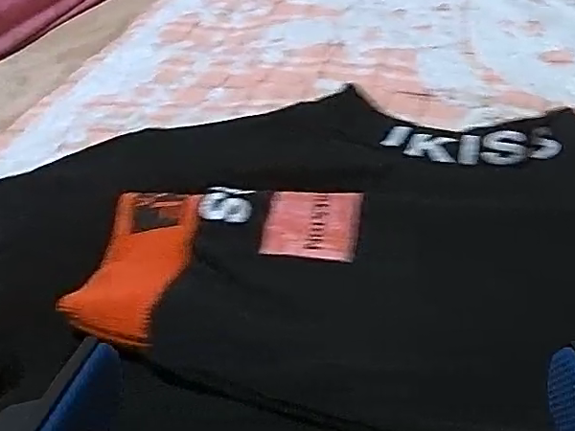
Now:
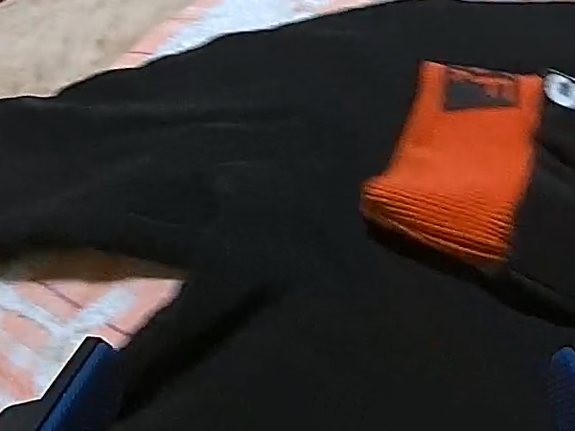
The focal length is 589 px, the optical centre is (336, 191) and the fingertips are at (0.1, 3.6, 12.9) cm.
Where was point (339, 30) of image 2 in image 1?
[77, 167]
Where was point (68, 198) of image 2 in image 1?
out of view
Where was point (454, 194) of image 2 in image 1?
[119, 302]
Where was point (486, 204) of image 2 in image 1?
[139, 308]
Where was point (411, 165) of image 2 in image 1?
[98, 280]
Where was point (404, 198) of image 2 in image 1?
[83, 308]
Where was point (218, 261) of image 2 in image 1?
out of view
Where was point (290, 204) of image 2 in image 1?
[20, 316]
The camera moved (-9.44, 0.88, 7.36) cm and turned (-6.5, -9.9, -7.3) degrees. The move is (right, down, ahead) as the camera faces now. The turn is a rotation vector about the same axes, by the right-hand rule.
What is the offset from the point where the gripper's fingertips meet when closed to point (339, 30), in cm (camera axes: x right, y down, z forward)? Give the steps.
In image 1: (77, 167)
Lens distortion: too large to triangulate
Estimated depth ≈ 27.4 cm
Right of the camera ≈ 0.2 cm
Down from the camera ≈ -7.7 cm
From the fingertips = (right, down, depth) − fingertips = (0.2, -7.7, 27.4) − (0.1, 3.6, 12.9) = (0.1, -11.3, 14.5) cm
Would the fingertips close on that exact spot? no
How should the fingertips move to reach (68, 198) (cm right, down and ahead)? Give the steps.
In image 1: out of view, so can't triangulate
Estimated depth ≈ 20.5 cm
Right of the camera ≈ -10.1 cm
Down from the camera ≈ 0.3 cm
From the fingertips = (right, down, depth) − fingertips = (-10.1, 0.3, 20.5) − (0.1, 3.6, 12.9) = (-10.2, -3.3, 7.6) cm
Would the fingertips close on that exact spot? no
